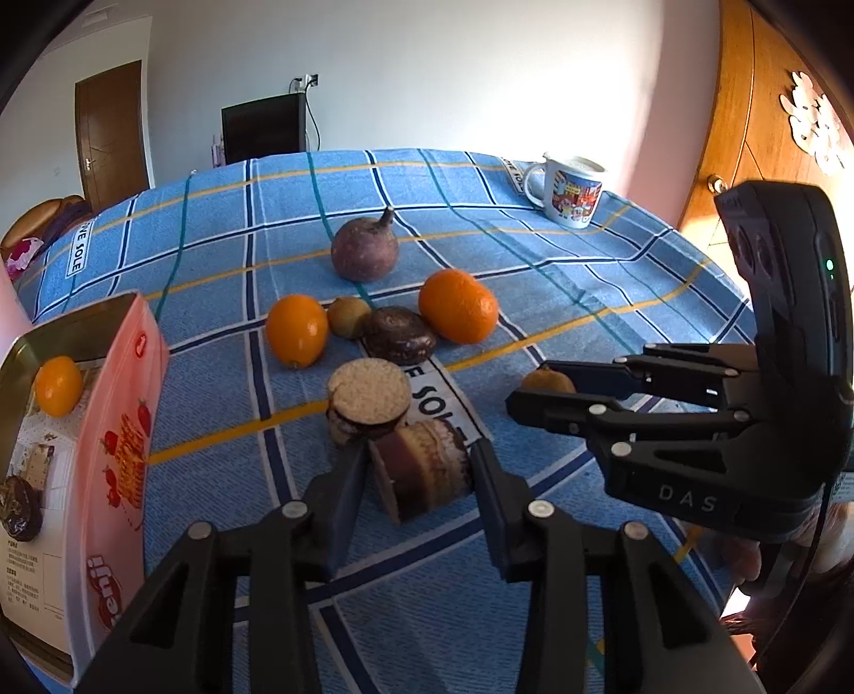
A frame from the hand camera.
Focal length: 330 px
1. Which of the printed mug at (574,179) or the dark brown wrinkled fruit at (398,336) could the wrist camera touch with a longer straight move?
the printed mug
2. If I want to set a napkin beside the printed mug on the side away from the dark brown wrinkled fruit at (398,336), which side of the printed mug is that in the image, left or right?
right
3. In the camera's image, would moving the printed mug straight to the right head it toward the dark brown wrinkled fruit at (398,336)?
no
4. Starting at the camera, which would the arm touch after the shorter straight move, the orange at (460,309) or the printed mug?
the orange
